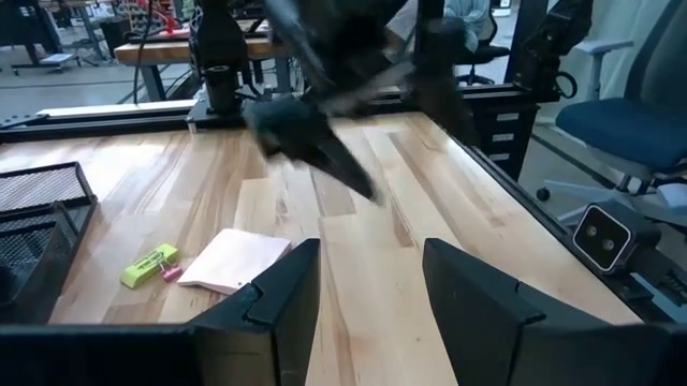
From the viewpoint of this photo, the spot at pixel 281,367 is 63 mm away.
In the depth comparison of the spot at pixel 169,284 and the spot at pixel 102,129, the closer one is the spot at pixel 169,284.
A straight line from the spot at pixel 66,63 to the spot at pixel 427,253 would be 6195 mm long.
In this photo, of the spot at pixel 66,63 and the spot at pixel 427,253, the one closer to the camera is the spot at pixel 427,253.
